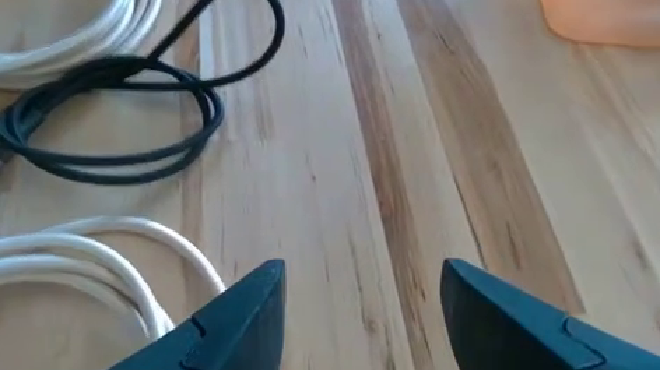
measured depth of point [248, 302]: 0.080 m
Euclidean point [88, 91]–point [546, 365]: 0.266 m
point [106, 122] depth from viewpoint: 0.247 m
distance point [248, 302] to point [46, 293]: 0.165 m
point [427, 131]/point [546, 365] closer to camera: point [546, 365]
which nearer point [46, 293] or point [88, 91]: point [46, 293]
